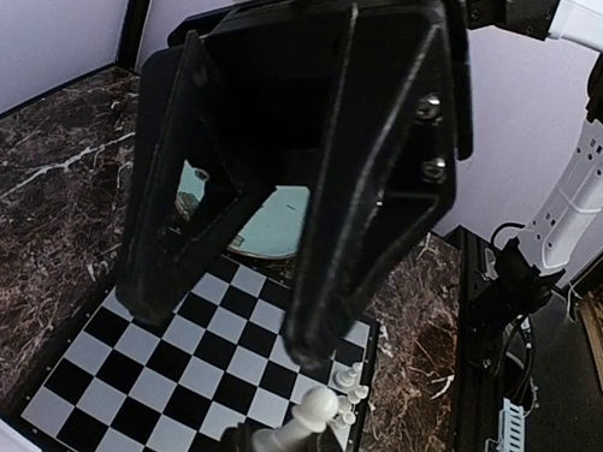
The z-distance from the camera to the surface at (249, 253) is 45.3 cm.
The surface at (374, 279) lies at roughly 10.0 cm from the camera.
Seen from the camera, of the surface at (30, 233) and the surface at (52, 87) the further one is the surface at (52, 87).
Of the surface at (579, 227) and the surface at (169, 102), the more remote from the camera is the surface at (579, 227).
